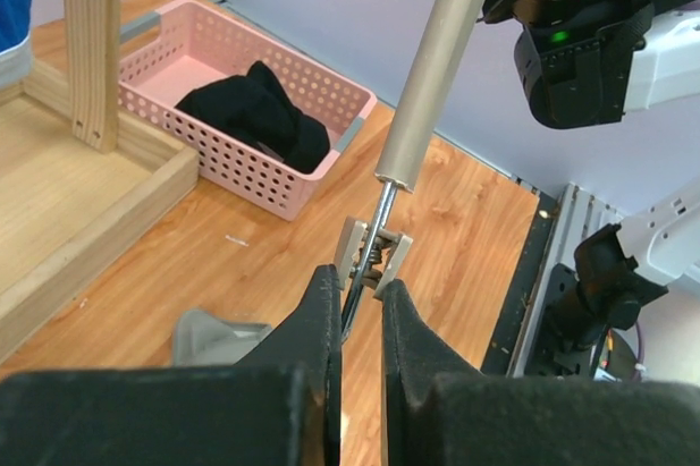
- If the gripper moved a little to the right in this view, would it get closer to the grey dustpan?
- no
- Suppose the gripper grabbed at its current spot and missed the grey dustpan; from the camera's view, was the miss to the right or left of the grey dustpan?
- right
